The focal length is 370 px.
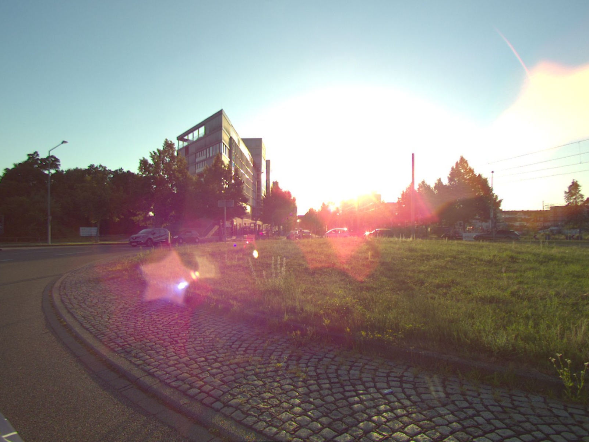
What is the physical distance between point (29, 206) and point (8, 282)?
173ft

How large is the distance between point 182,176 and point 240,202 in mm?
9337

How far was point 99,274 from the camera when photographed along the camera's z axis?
1073cm

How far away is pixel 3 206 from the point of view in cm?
5078

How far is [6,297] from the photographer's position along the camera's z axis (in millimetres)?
7517

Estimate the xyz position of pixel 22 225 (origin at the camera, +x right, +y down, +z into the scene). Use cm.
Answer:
(-3731, 56, 4811)

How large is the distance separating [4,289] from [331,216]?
242ft

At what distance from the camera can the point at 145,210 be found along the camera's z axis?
4575 cm

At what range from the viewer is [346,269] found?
980cm

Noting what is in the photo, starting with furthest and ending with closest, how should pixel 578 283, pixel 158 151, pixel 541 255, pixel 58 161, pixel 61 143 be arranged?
pixel 58 161
pixel 158 151
pixel 61 143
pixel 541 255
pixel 578 283

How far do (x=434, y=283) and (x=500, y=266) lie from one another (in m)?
3.84

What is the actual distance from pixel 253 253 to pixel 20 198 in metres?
57.8

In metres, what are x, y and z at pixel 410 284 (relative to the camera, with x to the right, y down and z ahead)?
(2.33, 1.24, 7.62)

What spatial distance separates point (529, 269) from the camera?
32.2ft

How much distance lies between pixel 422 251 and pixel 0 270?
1589cm

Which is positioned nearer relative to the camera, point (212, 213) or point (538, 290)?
point (538, 290)

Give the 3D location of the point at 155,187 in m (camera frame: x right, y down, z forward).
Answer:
(-17.46, -4.09, 45.02)

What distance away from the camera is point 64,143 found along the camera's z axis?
117 feet

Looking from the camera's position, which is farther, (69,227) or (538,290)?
(69,227)

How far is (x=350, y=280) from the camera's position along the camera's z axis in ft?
26.8

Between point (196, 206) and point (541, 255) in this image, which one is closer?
point (541, 255)

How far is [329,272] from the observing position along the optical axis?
9.54 meters

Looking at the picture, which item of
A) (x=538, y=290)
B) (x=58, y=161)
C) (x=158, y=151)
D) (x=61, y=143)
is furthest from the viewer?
(x=58, y=161)
